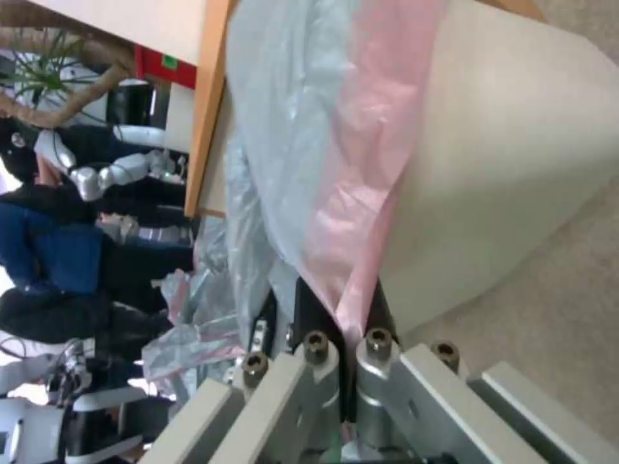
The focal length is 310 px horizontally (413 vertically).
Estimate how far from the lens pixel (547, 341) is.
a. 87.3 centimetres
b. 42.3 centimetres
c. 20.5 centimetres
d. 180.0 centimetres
b
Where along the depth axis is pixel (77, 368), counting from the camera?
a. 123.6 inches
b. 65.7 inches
b
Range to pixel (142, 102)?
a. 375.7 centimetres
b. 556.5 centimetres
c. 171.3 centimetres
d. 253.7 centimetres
c
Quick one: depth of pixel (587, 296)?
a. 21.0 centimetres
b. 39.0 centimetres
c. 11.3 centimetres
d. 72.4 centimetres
b
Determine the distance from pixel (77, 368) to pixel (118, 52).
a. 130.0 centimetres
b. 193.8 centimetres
a
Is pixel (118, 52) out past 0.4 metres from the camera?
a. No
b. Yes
b
